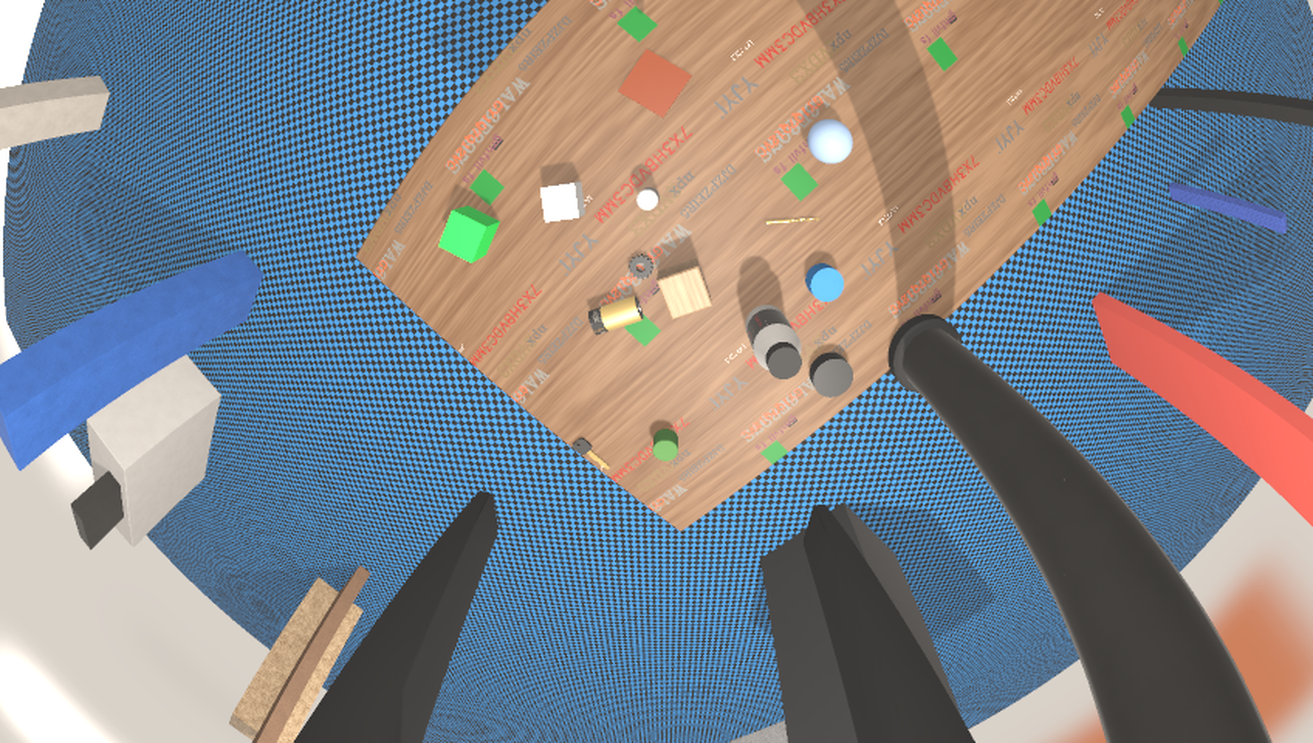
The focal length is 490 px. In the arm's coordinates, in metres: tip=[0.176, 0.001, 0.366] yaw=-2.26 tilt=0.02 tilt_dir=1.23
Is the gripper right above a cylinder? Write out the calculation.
Cylinder: at (647, 198)
Spot straight below the gripper: (669, 262)
Offset right in the image ≈ -0.022 m
Offset up in the image ≈ 0.066 m
Image right, in the arm's axes = (cos(yaw), sin(yaw)) = (cos(-2.26), sin(-2.26)) = (-0.636, -0.772)
Image up, in the arm's axes = (-sin(yaw), cos(yaw)) = (0.772, -0.636)
Move = offset right * image right + offset up * image up = -0.022 * (-0.636, -0.772) + 0.066 * (0.772, -0.636) = (0.065, -0.025) m
Goal = tip + move = (0.176, 0.001) + (0.065, -0.025) = (0.241, -0.024) m
Distance to move = sqrt(0.065^2 + (-0.025)^2) = 0.070 m
Lined up (within 0.02 m)? 0.070 >= 0.02, so no
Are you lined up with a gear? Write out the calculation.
Gear: at (641, 260)
Spot straight below the gripper: (669, 262)
Offset right in the image ≈ -0.028 m
Offset up in the image ≈ 0.002 m
Image right, in the arm's axes = (cos(yaw), sin(yaw)) = (cos(-2.26), sin(-2.26)) = (-0.636, -0.772)
Image up, in the arm's axes = (-sin(yaw), cos(yaw)) = (0.772, -0.636)
Move = offset right * image right + offset up * image up = -0.028 * (-0.636, -0.772) + 0.002 * (0.772, -0.636) = (0.019, 0.020) m
Goal = tip + move = (0.176, 0.001) + (0.019, 0.020) = (0.195, 0.021) m
Distance to move = sqrt(0.019^2 + 0.020^2) = 0.028 m
Lined up (within 0.02 m)? 0.028 >= 0.02, so no
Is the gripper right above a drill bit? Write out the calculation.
Drill bit: at (791, 220)
Spot straight below the gripper: (669, 262)
Offset right in the image ≈ 0.117 m
Offset up in the image ≈ 0.051 m
Image right, in the arm's axes = (cos(yaw), sin(yaw)) = (cos(-2.26), sin(-2.26)) = (-0.636, -0.772)
Image up, in the arm's axes = (-sin(yaw), cos(yaw)) = (0.772, -0.636)
Move = offset right * image right + offset up * image up = 0.117 * (-0.636, -0.772) + 0.051 * (0.772, -0.636) = (-0.035, -0.123) m
Goal = tip + move = (0.176, 0.001) + (-0.035, -0.123) = (0.141, -0.122) m
Distance to move = sqrt((-0.035)^2 + (-0.123)^2) = 0.128 m
Lined up (within 0.02 m)? 0.128 >= 0.02, so no
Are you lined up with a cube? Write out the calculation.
Cube: at (683, 288)
Spot straight below the gripper: (669, 262)
Offset right in the image ≈ 0.014 m
Offset up in the image ≈ -0.016 m
Image right, in the arm's axes = (cos(yaw), sin(yaw)) = (cos(-2.26), sin(-2.26)) = (-0.636, -0.772)
Image up, in the arm's axes = (-sin(yaw), cos(yaw)) = (0.772, -0.636)
Move = offset right * image right + offset up * image up = 0.014 * (-0.636, -0.772) + (-0.016) * (0.772, -0.636) = (-0.021, -0.001) m
Goal = tip + move = (0.176, 0.001) + (-0.021, -0.001) = (0.155, 0.000) m
Distance to move = sqrt((-0.021)^2 + (-0.001)^2) = 0.021 m
Lined up (within 0.02 m)? 0.021 >= 0.02, so no
